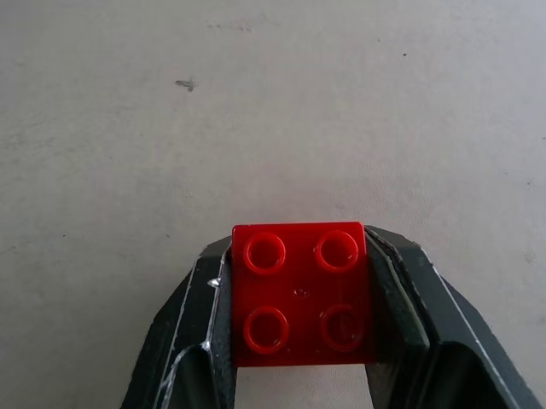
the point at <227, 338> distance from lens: 0.071 m
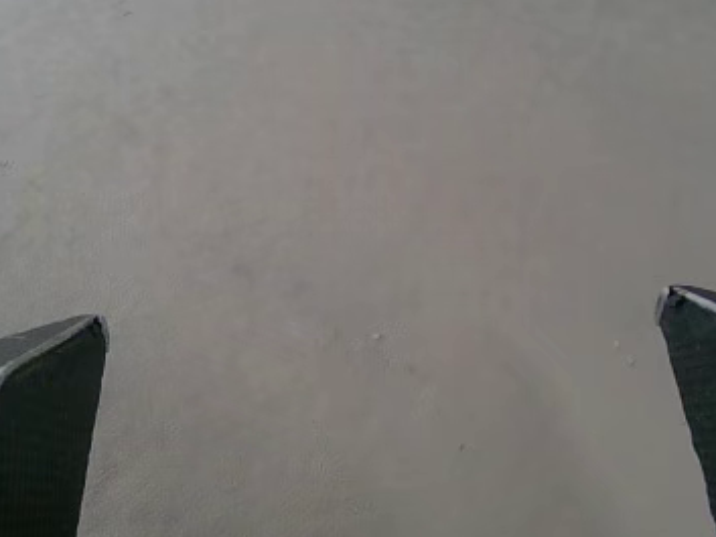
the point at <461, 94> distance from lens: 0.181 m
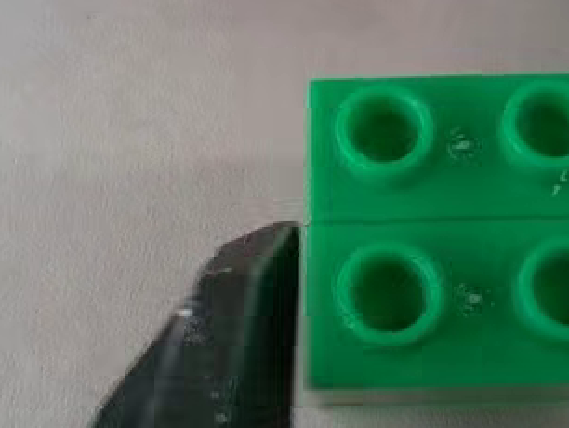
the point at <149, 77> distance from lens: 0.128 m
